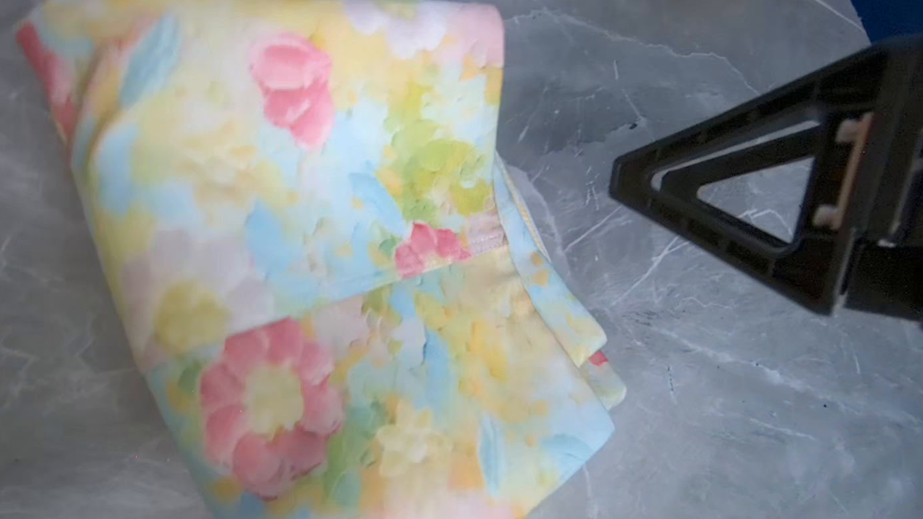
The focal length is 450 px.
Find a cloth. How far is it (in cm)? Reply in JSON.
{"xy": [366, 343], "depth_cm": 17.2}
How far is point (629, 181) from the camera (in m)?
0.179
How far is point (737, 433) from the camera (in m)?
0.260
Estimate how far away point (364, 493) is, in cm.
15.4
